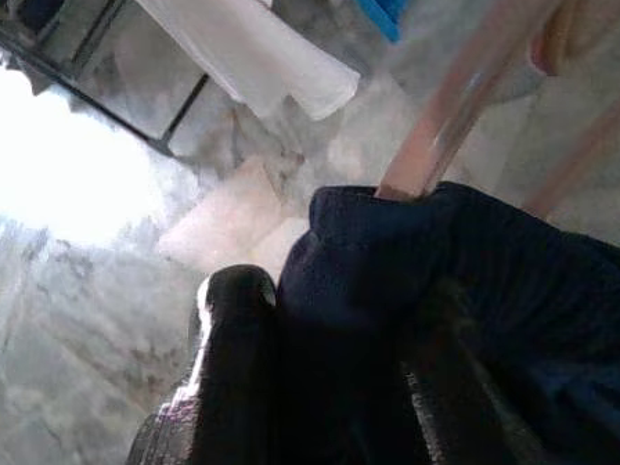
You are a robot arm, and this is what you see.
> camera to the spot at pixel (150, 165) distance pls
(Unit: inches)
56.2
> The spot at pixel (526, 229) and the spot at pixel (366, 349): which of them is farther from the lens?
spot at pixel (526, 229)
> distance from the spot at pixel (137, 346) to the spot at pixel (526, 229)? (Unit: inches)
46.9
> So how far away from us is the spot at pixel (123, 385) in this picture? (Unit: inches)
46.0
> How far away from the viewer does the spot at pixel (137, 346) sit? (Unit: inches)
46.8
> I'd like the distance from the camera to the spot at pixel (558, 122). (Unit: inches)
34.3
> Guess how far the spot at pixel (602, 288) is from the lens. (Unit: inches)
4.2
